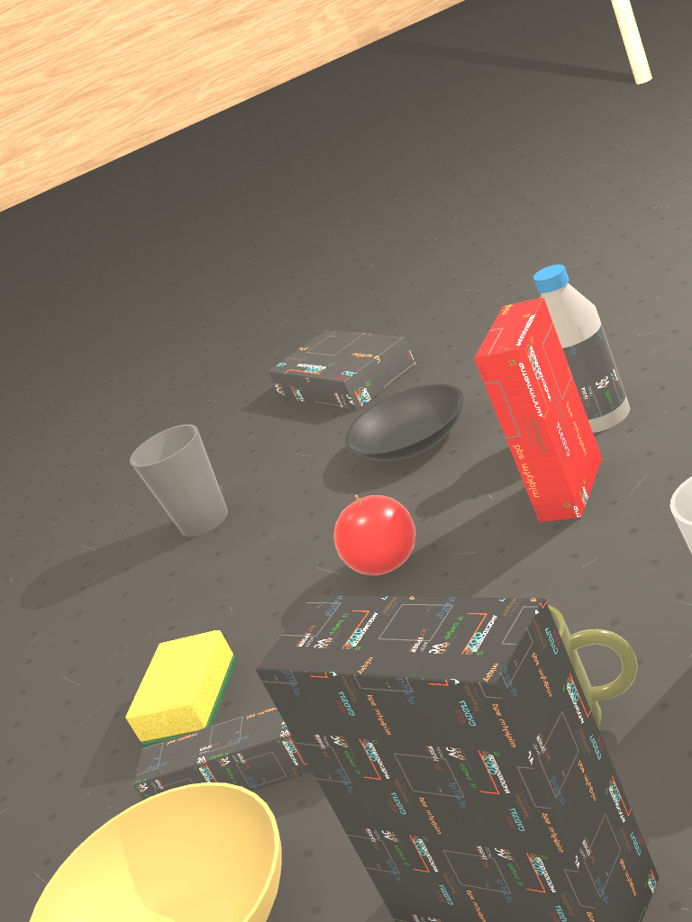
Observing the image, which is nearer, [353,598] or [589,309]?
[353,598]

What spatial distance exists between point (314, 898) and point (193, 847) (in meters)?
0.110

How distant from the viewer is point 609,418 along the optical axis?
119.1 cm

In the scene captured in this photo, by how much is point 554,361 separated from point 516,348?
0.081 m

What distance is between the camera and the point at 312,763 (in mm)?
719

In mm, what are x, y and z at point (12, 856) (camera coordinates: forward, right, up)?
(996, -265, -314)

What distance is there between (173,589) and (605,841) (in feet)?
2.206

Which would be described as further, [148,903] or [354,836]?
[148,903]

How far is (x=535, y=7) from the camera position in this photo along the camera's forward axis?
121.22 inches

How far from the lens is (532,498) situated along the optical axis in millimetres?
1090

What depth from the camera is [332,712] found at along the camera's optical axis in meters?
0.678

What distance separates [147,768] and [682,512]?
44.0cm

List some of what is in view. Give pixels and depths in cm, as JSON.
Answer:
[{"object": "sponge", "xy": [181, 688], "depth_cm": 103.7}]

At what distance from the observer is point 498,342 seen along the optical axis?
103.6 centimetres

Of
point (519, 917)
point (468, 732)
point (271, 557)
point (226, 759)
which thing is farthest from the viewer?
point (271, 557)

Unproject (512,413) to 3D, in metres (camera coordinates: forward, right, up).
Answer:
(1.048, 0.139, 0.039)

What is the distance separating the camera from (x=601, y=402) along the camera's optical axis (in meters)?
1.183

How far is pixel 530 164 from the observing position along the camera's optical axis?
6.587 ft
